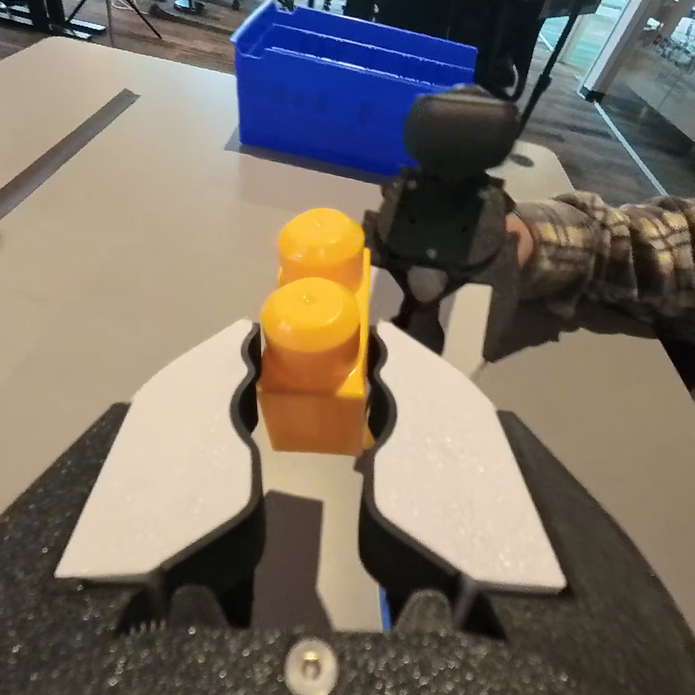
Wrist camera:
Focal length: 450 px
Query: What's the camera depth reading for the spot at (17,249), in cm? Leave out the unit.
Result: 33.0
Query: What's the range from the camera to the two-stud orange block @ (314,347), in cm? Leave out the unit.
Result: 11.0
Query: The spot at (650,178) or the spot at (16,83): which one is farther away from the camera?
Result: spot at (650,178)
Query: Is the distance from the camera to the spot at (194,540) smaller than the distance from the camera to the spot at (660,160)? Answer yes or no.
Result: yes
Query: From where the camera sits, does the spot at (170,482) lie nearer than the spot at (257,290)? Answer yes or no.
Result: yes
Query: Kindly provide the distance between the two-stud orange block @ (314,347) and the spot at (650,178). I need it in cm. Leave out the unit.
Result: 340.9
